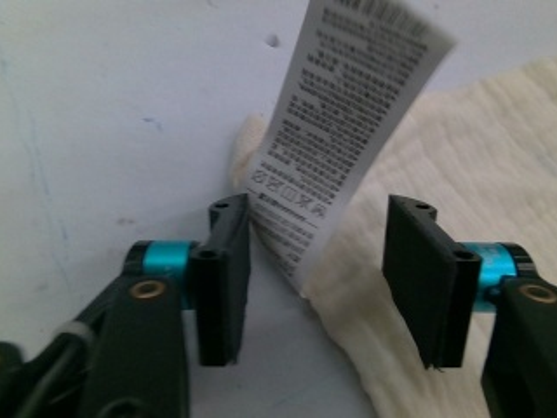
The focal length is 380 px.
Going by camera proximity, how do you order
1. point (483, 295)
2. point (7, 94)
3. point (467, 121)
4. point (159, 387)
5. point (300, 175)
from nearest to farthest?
1. point (159, 387)
2. point (483, 295)
3. point (300, 175)
4. point (7, 94)
5. point (467, 121)

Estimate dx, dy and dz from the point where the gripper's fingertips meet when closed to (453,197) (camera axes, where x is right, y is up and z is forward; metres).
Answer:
(0.050, 0.011, 0.017)

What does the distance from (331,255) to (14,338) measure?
85 mm

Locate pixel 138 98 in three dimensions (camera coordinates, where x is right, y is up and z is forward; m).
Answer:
(-0.046, 0.037, 0.125)

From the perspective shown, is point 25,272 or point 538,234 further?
point 538,234

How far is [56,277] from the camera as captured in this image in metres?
0.099

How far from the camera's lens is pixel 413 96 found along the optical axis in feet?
0.242

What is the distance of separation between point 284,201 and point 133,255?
0.127ft

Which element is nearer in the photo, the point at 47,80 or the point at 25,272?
the point at 25,272

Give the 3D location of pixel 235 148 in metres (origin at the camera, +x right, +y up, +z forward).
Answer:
(-0.014, 0.020, 0.124)

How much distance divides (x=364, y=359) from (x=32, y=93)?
5.09 inches

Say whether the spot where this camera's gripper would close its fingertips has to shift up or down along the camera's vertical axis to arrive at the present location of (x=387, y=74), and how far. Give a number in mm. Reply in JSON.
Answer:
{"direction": "up", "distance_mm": 34}

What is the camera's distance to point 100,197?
0.109 meters

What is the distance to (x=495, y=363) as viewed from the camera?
0.068 m

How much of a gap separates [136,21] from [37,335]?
11.0 centimetres

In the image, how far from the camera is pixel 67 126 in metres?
0.117

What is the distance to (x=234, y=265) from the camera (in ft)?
0.239

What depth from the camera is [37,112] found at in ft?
0.385

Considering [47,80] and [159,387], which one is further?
[47,80]

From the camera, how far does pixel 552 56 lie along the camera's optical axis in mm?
174

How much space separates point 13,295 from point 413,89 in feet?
0.348

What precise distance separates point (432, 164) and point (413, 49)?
0.241ft

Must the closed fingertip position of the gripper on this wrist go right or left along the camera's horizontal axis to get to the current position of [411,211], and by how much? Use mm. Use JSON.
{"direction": "right", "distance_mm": 20}

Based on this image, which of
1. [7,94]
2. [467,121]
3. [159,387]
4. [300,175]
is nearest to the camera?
[159,387]

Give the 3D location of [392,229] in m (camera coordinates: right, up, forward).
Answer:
(0.028, -0.005, 0.091)

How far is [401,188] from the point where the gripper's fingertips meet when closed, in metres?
0.037

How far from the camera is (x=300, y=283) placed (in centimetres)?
10.6
